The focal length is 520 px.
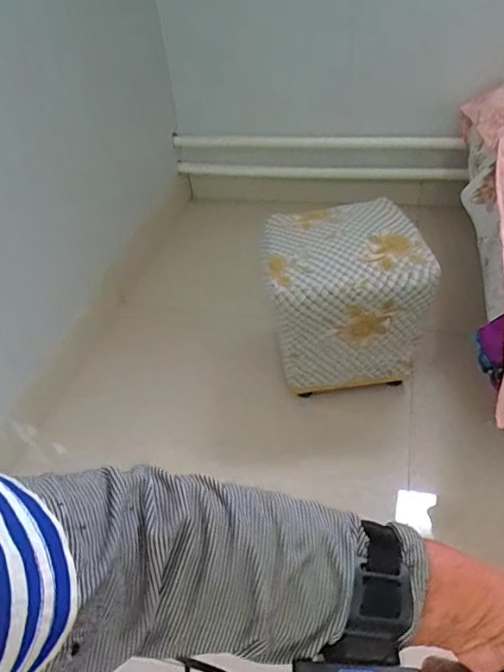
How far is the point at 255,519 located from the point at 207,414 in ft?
3.130

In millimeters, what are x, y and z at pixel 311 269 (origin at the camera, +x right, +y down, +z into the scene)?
(107, -121, 937)

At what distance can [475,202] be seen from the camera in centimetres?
110.2

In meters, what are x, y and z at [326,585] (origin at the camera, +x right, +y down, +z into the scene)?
(0.040, 0.134, 0.280)

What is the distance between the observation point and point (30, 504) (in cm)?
23.9

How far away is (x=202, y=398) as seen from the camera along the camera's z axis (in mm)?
1248

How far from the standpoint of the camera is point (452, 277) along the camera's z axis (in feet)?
5.523

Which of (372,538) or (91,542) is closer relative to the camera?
(91,542)

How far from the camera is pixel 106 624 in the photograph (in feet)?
0.838

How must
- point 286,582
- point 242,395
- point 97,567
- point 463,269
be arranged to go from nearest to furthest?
point 97,567 → point 286,582 → point 242,395 → point 463,269

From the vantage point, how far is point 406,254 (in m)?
0.923

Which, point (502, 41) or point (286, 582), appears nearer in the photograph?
point (286, 582)

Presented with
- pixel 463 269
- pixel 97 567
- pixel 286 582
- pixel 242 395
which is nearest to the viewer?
pixel 97 567

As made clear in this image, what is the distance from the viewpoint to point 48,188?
508 mm

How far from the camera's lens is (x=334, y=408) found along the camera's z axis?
3.619ft

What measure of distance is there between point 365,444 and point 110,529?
855mm

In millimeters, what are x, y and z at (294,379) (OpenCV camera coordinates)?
(88, 90, 1072)

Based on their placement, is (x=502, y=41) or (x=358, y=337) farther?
(x=502, y=41)

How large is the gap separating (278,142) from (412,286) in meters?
0.762

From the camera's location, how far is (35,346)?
82.5 cm

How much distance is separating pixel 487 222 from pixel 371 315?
340mm

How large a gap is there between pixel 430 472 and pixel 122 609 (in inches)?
32.36

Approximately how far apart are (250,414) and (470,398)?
46.3cm
